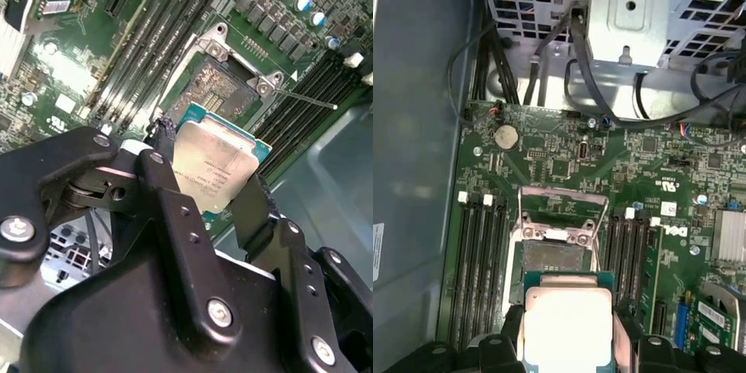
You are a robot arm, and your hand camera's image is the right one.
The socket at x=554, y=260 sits 258 mm from the camera.
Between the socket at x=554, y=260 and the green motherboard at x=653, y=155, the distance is 125 mm.
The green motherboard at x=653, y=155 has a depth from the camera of 271 mm.
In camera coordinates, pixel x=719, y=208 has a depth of 270 mm.
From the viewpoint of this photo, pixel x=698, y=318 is 236 mm away.
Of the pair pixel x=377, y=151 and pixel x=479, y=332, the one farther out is pixel x=479, y=332.
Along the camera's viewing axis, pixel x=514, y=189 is 265 mm out.
